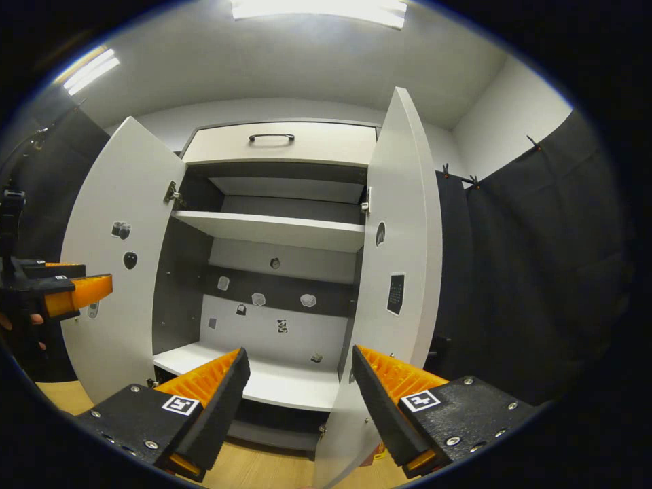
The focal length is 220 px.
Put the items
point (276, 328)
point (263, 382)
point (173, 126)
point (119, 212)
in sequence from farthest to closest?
1. point (173, 126)
2. point (276, 328)
3. point (263, 382)
4. point (119, 212)

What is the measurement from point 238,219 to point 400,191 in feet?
1.08

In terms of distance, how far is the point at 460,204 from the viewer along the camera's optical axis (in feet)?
2.90

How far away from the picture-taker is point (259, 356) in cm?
58.5

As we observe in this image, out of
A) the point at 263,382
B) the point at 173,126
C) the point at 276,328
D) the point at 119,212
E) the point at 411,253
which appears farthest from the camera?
the point at 173,126

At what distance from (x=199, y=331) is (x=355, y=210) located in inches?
27.15

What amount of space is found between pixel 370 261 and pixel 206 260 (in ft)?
1.71

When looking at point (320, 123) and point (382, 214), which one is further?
point (320, 123)

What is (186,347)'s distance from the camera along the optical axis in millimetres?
501

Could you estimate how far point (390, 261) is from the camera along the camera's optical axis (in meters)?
0.23

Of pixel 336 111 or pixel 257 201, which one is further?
pixel 336 111

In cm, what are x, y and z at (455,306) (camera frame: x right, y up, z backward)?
(54.4, -28.1, -75.0)

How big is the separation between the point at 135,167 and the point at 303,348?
0.71 metres

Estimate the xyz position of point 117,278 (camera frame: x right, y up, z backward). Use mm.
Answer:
(-409, -76, -276)

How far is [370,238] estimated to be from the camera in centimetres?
36.1

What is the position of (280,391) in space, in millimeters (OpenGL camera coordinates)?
(-98, -410, -409)

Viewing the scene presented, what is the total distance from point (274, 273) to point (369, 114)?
6.037 ft

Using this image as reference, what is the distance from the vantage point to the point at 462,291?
0.77 meters

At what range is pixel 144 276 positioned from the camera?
1.155 ft

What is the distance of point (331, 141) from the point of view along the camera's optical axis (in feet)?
1.51

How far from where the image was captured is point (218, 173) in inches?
19.88

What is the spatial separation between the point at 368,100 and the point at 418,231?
2.21 meters
